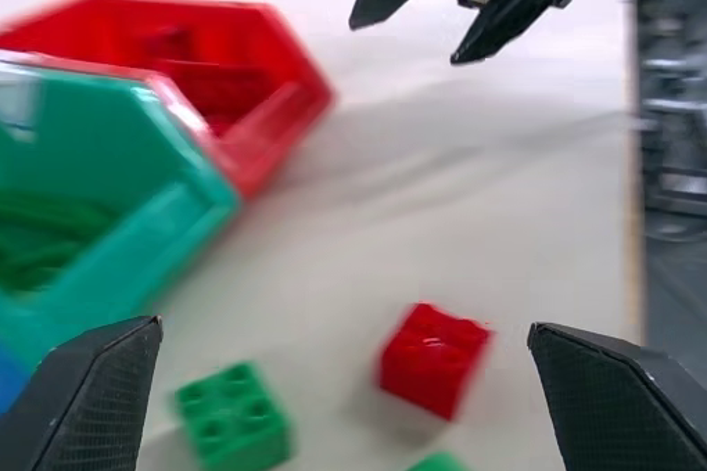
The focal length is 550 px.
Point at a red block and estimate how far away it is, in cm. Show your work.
Position in the image: (433, 353)
Opposite edges: (391, 339), (471, 375)
Size in pixels = sqrt((471 - 391)^2 + (375 - 339)^2) = 88 px
Actual size ≈ 2.9 cm
Depth = focal length * actual size / size in pixels = 550 * 2.9 / 88 = 18.1 cm
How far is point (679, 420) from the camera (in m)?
0.07
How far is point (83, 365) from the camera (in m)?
0.07
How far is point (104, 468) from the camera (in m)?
0.07
